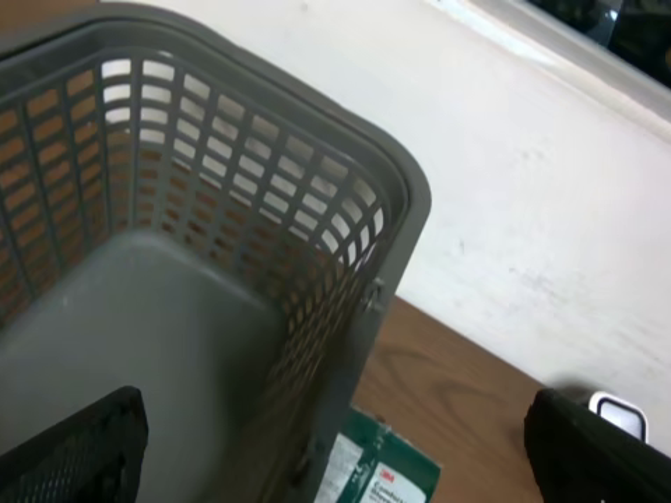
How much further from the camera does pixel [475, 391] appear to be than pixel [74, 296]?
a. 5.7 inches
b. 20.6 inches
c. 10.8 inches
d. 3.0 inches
a
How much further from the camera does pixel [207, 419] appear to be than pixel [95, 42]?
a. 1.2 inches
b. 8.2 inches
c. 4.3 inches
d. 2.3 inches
c
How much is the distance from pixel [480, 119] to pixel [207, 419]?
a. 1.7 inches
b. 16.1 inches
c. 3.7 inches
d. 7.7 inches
b
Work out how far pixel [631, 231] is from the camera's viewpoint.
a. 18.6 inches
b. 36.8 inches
a
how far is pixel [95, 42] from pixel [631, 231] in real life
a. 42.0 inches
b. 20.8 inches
b
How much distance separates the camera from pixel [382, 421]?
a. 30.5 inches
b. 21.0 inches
b
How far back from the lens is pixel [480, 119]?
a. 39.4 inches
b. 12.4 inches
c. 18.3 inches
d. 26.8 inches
c
